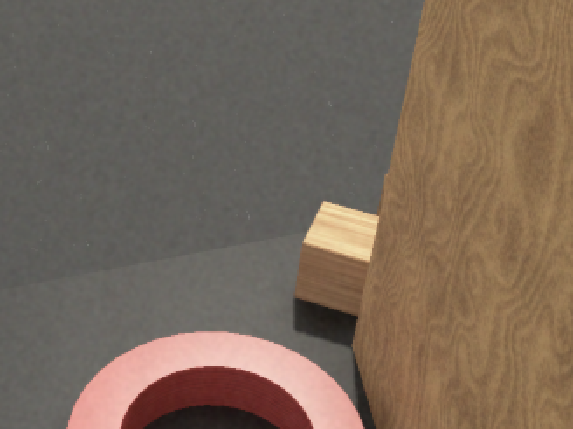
- If I'm looking through this camera, how far away is the cube at [336, 258]?
- 0.48 m
- If I'm looking through this camera, how far away is the surface at [269, 60]?
- 2.21 m
- If I'm looking through this camera, how far away is the surface at [406, 178]?
- 0.40 m
